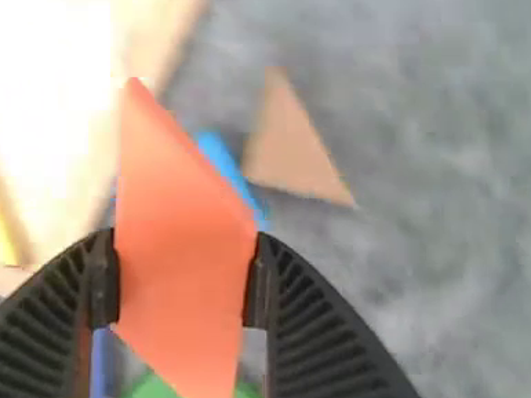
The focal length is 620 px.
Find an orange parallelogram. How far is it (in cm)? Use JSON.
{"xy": [182, 294], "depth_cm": 12.3}
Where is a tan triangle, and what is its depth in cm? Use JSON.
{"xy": [294, 156], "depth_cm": 18.3}
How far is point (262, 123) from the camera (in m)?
0.18
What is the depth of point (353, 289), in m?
0.20
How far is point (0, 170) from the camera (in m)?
0.17
